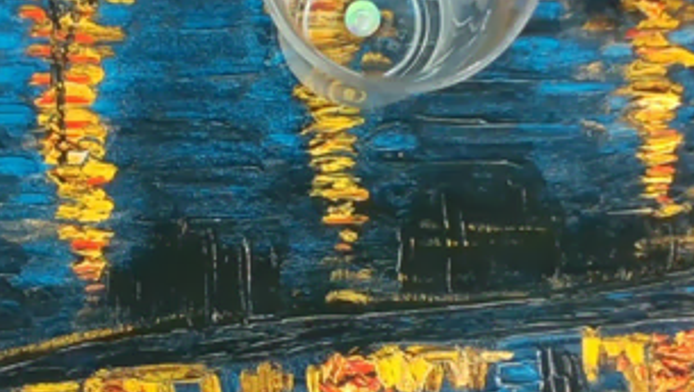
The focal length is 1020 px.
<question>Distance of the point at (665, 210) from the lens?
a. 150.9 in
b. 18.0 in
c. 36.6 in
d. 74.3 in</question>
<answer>b</answer>
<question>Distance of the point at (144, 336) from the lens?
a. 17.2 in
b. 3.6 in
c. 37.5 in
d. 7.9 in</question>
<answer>a</answer>
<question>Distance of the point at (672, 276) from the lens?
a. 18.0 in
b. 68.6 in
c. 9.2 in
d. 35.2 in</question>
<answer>a</answer>
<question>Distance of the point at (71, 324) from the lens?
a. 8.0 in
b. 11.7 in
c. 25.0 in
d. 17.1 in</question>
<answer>d</answer>
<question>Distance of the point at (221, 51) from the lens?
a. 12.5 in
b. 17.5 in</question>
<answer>b</answer>
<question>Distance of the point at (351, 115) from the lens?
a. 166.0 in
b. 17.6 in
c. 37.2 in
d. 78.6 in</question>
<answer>b</answer>
